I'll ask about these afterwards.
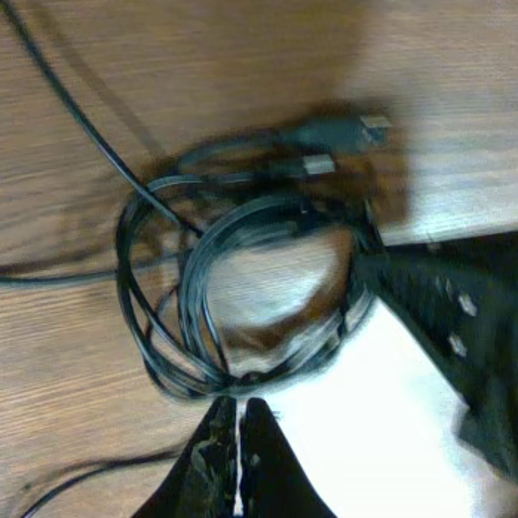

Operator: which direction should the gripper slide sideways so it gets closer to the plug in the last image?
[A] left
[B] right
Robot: [B] right
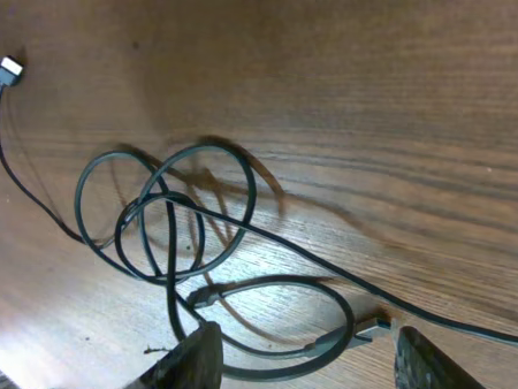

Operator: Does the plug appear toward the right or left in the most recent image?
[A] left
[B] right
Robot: [A] left
